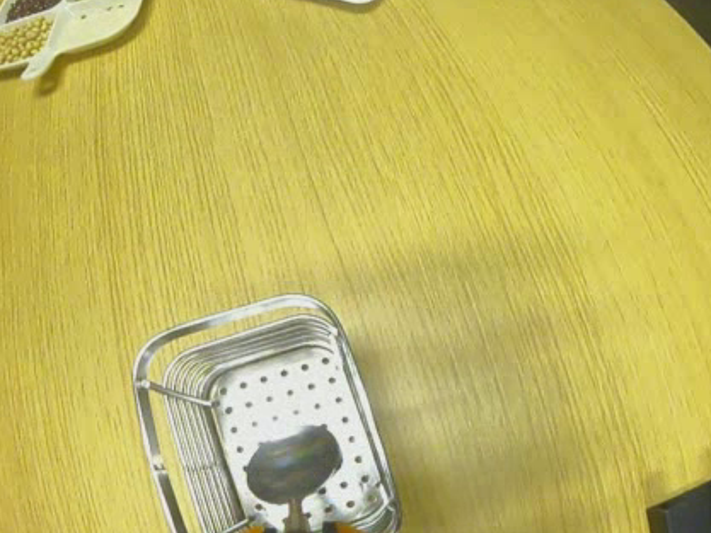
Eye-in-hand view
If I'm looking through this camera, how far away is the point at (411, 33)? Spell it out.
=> Thirty-eight centimetres
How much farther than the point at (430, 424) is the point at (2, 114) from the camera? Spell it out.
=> Eleven centimetres
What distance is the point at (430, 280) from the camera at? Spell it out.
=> Twenty-nine centimetres
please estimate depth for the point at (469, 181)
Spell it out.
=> Thirty-two centimetres
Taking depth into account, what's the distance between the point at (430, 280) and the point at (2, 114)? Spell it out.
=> Thirty-six centimetres
